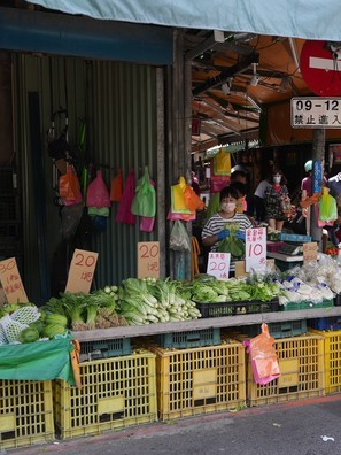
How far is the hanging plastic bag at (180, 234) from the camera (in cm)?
681.6
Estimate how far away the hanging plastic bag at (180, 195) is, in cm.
668.0
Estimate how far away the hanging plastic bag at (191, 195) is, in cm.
670.3
